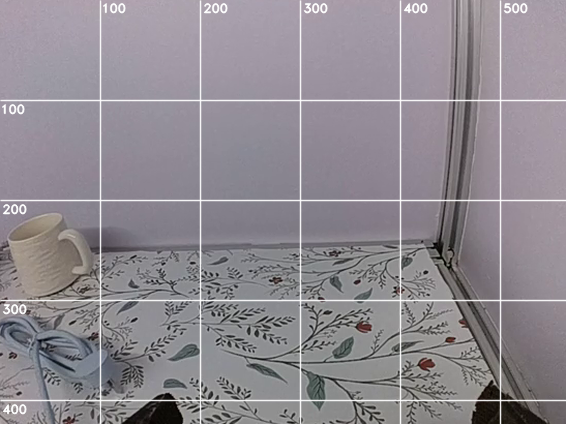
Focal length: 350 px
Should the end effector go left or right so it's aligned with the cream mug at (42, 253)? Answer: left
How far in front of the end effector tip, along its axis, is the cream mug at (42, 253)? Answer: approximately 24.6 cm
